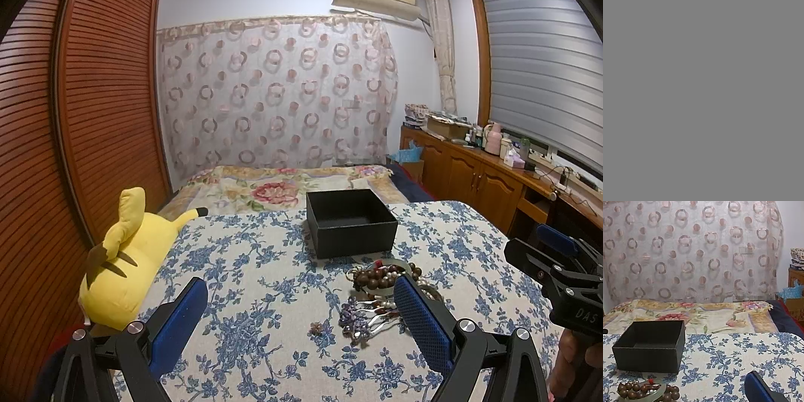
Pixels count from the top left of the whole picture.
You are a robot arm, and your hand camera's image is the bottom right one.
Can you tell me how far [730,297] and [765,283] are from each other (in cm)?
47.8

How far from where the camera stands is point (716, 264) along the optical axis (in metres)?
2.184

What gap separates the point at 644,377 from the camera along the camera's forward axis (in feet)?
1.026

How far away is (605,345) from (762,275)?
2.058m

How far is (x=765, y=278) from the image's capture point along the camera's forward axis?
2.185 meters

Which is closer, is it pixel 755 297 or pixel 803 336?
pixel 803 336

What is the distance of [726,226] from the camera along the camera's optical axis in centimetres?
205.1

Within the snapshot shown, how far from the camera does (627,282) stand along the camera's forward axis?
2234mm

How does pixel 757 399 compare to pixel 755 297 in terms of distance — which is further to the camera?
pixel 755 297

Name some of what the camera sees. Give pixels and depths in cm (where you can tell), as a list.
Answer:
- pale bangle (650, 396)
- empty black box (652, 349): 30.8 cm
- worktop (730, 389): 28.2 cm

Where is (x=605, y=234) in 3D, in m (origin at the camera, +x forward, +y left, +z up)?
(2.041, 1.235, 0.915)

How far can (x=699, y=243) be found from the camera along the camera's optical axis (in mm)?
2117

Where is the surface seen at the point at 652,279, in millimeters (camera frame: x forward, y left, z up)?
(2225, 631, 283)

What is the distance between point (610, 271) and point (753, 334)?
7.362 ft

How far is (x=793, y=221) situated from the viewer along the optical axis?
1.998 metres

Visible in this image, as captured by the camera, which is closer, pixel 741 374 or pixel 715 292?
pixel 741 374

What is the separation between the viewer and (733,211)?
1.995m

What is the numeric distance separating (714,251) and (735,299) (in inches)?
25.41
